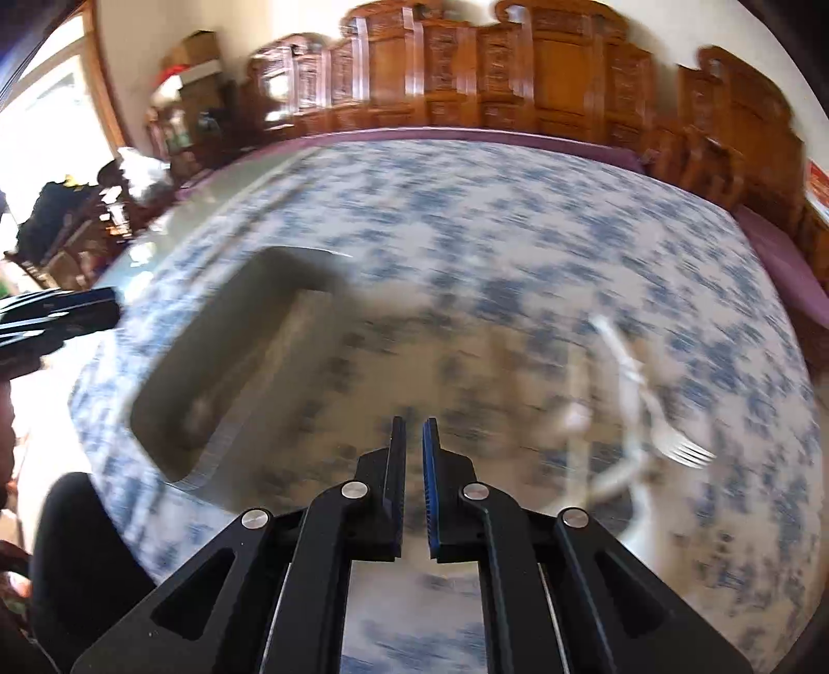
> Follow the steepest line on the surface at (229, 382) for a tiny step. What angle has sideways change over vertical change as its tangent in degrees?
89°
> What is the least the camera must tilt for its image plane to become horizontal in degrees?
40°
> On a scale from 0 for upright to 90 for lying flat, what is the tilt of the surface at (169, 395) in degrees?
4°
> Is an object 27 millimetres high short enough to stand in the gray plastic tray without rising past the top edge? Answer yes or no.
Yes
